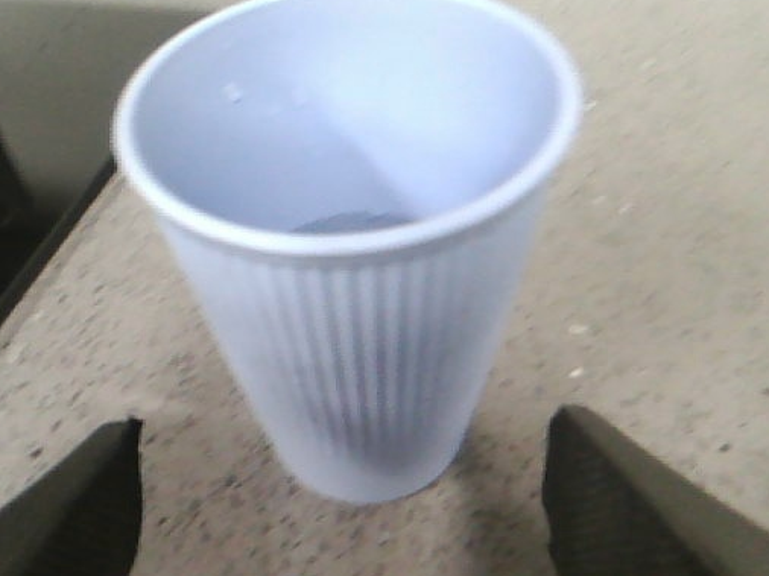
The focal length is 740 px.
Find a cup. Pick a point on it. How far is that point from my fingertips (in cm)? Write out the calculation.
Where the fingertips would meet: pixel (350, 467), depth ≈ 11.7 cm
Cup: pixel (342, 148), depth ≈ 17.5 cm
Forward = object depth - fingertip depth = 17.5 - 11.7 = 5.8 cm
Right of the fingertips ≈ -0.2 cm
Down from the fingertips ≈ -5.9 cm
Total distance = √(forward² + right² + down²) = √(5.8² + (-0.2)² + (-5.9)²) = 8.3 cm
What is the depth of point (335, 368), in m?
0.135
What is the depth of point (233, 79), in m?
0.160
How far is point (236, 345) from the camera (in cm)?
14.4
